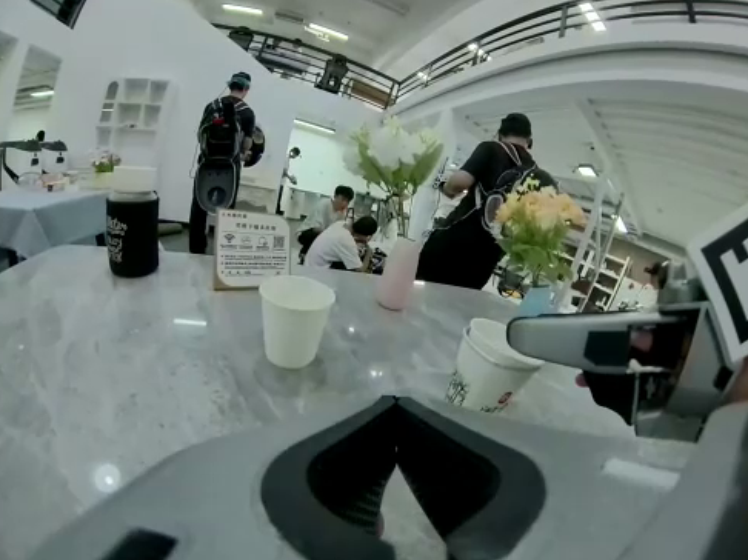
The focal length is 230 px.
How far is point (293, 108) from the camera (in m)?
2.613
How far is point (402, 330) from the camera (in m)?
0.349
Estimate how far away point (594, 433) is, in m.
0.212
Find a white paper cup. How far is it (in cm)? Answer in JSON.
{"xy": [302, 320], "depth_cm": 19.1}
